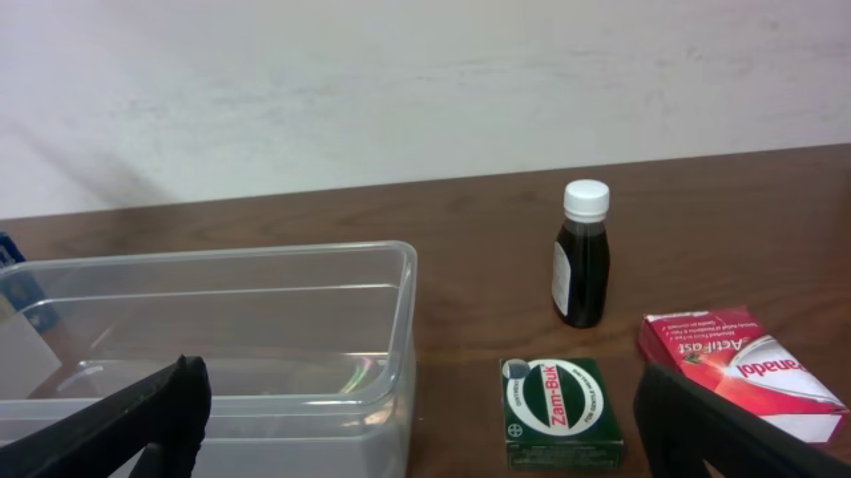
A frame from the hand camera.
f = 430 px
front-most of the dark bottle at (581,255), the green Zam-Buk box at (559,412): green Zam-Buk box
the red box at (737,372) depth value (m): 0.25
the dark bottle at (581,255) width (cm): 4
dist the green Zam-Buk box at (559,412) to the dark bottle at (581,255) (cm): 11
